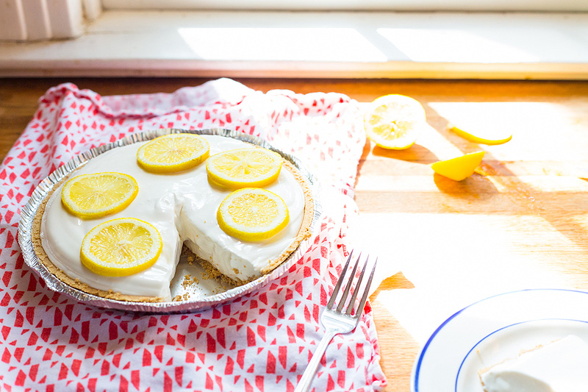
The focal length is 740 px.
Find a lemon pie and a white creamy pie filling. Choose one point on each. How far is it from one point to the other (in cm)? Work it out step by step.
Lemon pie: at (172, 215), depth ~ 57.1 cm
White creamy pie filling: at (173, 223), depth ~ 56.8 cm
Offset across the image ~ 0.6 cm
Depth offset = 57.1 - 56.8 = 0.3 cm
Distance = sqrt(offset across the image**2 + depth offset**2) = sqrt(0.6**2 + 0.3**2) = 0.7 cm
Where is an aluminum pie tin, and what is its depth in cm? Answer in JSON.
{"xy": [176, 287], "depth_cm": 56.5}
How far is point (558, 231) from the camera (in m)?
0.619
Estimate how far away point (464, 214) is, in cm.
63.9
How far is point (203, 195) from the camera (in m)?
0.588
